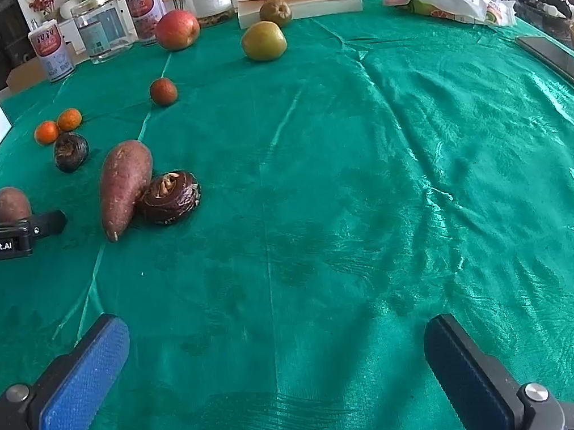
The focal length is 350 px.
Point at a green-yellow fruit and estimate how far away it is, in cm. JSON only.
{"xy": [264, 42], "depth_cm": 37.0}
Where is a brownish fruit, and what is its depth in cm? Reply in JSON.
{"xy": [163, 93], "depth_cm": 34.9}
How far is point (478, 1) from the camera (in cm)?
40.3
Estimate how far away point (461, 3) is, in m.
0.406
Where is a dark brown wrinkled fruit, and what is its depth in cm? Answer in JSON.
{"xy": [173, 193], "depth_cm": 23.0}
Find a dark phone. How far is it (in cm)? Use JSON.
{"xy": [541, 47], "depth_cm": 34.2}
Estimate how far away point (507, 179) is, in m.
0.212
